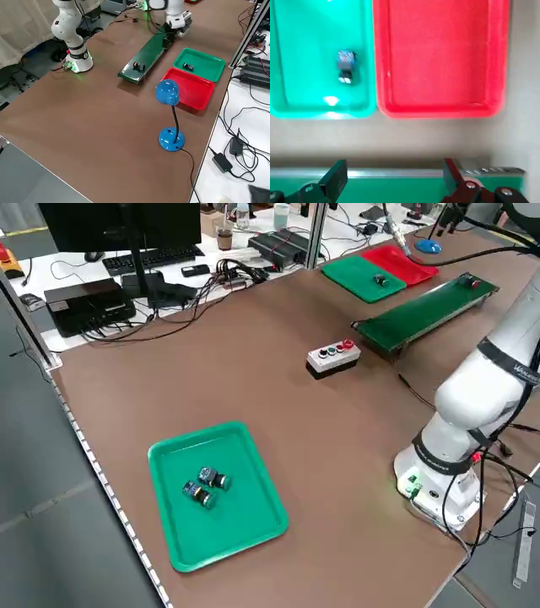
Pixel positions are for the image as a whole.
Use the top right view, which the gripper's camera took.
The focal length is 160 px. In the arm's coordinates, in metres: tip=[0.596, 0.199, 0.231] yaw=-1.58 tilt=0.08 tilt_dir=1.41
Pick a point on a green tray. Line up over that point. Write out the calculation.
Green tray: at (312, 55)
Spot straight below the gripper: (409, 118)
Error right in the image ≈ -0.226 m
Error up in the image ≈ 0.142 m
Image right, in the arm's axes = (cos(yaw), sin(yaw)) = (cos(-1.58), sin(-1.58)) = (-0.009, -1.000)
Image up, in the arm's axes = (-sin(yaw), cos(yaw)) = (1.000, -0.009)
Move = error right × image right + error up × image up = -0.226 × (-0.009, -1.000) + 0.142 × (1.000, -0.009) = (0.144, 0.225) m
Target = tip + move = (0.596, 0.199) + (0.144, 0.225) = (0.740, 0.424) m
Length of the move = √(0.144² + 0.225²) = 0.267 m
Lined up before moving (within 0.02 m)? 0.267 ≥ 0.02, so no
